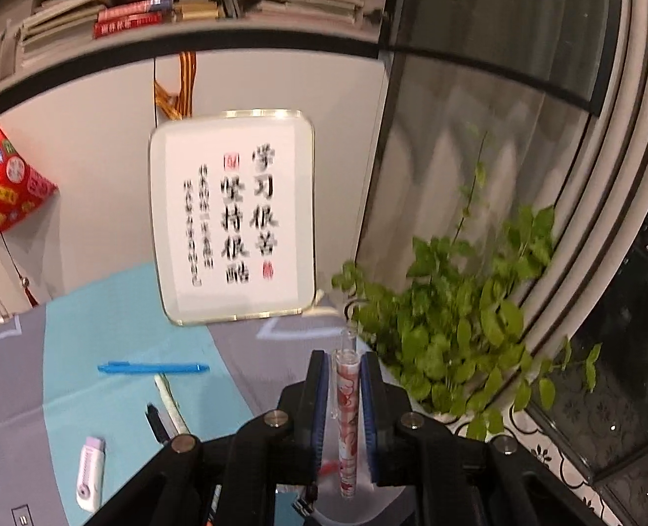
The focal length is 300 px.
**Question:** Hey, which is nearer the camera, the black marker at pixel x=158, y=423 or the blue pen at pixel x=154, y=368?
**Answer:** The black marker.

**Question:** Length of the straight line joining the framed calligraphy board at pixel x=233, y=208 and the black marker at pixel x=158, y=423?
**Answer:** 243 mm.

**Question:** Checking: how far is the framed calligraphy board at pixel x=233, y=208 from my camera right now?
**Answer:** 329 mm.

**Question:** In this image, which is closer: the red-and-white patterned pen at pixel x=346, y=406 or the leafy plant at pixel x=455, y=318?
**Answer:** The red-and-white patterned pen.

